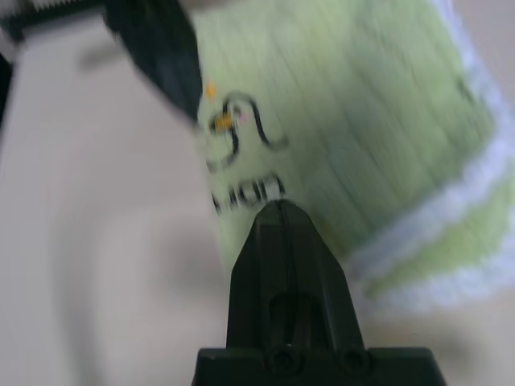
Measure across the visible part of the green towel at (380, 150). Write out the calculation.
Real size ≈ 12.2 cm
Endpoints: (207, 159), (503, 144)
Size in the image = √((503 − 207)² + (159 − 144)²) = 296 px
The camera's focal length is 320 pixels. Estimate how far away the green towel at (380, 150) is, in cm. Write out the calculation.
Distance from the camera = focal length × real size / size in the image = 320 × 12.2 / 296 = 13.2 cm
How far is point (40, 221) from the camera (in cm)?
15.5
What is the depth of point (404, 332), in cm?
11.5
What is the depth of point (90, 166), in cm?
16.6
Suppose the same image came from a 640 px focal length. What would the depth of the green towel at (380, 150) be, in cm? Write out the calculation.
Distance from the camera = focal length × real size / size in the image = 640 × 12.2 / 296 = 26.4 cm
